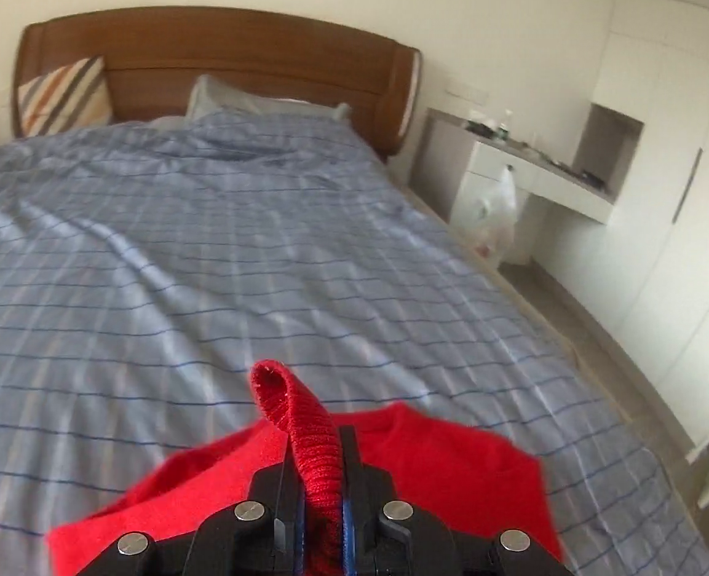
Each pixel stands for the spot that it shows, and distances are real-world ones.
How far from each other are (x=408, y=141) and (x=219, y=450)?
1.866m

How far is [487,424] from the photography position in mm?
408

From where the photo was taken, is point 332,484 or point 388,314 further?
point 388,314

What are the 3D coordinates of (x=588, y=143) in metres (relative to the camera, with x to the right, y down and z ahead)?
(1.580, -1.018, 2.082)

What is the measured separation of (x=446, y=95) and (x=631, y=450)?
1838 mm

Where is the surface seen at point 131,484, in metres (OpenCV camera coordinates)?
(-0.183, 0.159, 0.243)

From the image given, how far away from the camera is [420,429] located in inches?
14.38

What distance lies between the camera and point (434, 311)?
0.599 metres

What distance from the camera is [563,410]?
0.449 meters

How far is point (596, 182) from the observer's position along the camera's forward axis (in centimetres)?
208.1

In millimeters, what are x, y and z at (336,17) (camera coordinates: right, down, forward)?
(-44, -1227, 1393)

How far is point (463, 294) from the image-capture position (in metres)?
0.672

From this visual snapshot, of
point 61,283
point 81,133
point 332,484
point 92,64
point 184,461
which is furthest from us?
point 92,64

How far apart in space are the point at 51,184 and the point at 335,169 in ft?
2.634

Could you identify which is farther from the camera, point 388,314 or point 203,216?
point 203,216

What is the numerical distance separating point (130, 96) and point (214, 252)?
115.4 cm

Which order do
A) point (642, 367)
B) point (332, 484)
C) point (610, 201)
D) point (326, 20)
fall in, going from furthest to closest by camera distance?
point (610, 201) > point (642, 367) > point (326, 20) > point (332, 484)

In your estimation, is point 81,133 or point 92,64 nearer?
point 81,133

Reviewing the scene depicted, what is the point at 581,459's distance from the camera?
0.388 m

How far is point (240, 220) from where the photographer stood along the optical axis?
729 mm

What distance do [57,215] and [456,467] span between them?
79.3cm

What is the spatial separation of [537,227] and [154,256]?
2.527 m

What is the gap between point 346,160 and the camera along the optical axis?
1200mm
